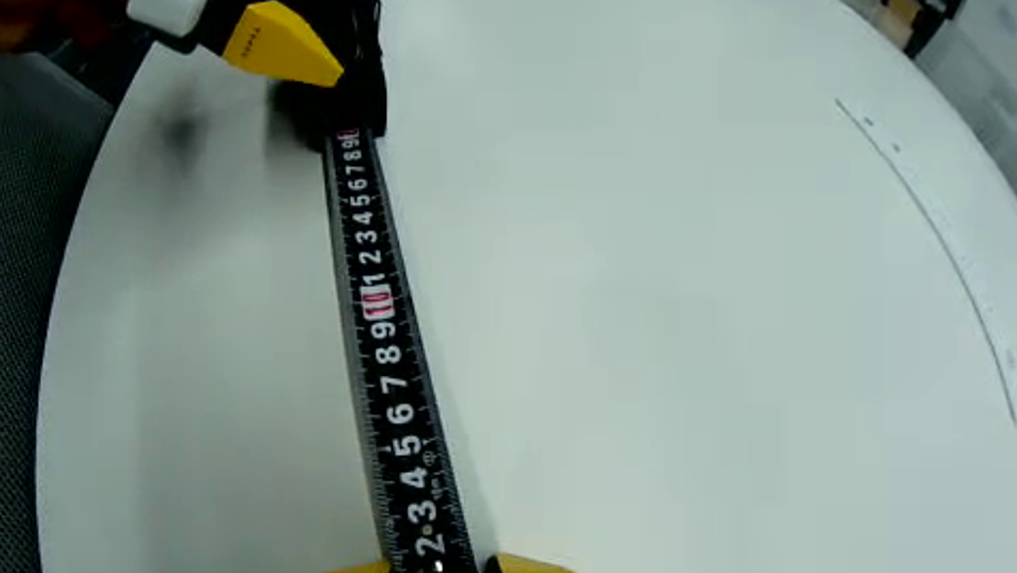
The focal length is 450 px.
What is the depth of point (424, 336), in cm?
15.8
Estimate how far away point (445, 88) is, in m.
0.22
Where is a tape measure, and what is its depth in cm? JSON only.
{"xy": [419, 514], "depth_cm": 11.6}
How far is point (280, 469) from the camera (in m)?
0.14
